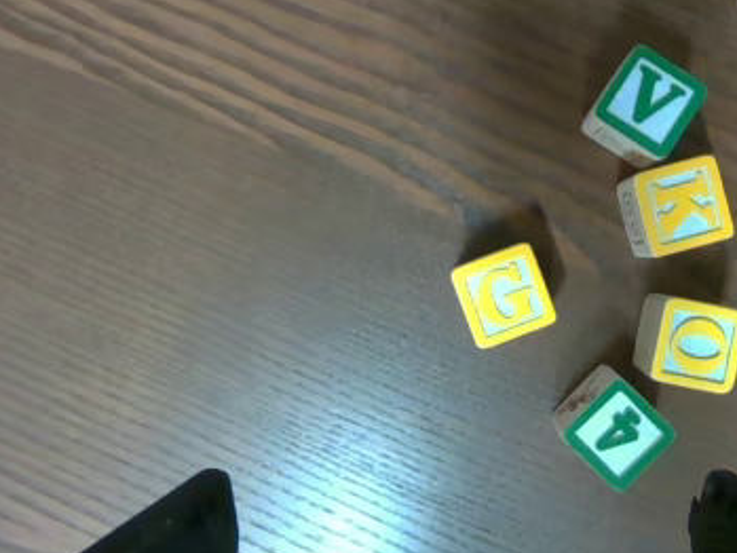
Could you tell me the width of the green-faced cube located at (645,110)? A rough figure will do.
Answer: 3cm
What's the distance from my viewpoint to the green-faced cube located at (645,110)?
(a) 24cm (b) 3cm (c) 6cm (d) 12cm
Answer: (a) 24cm
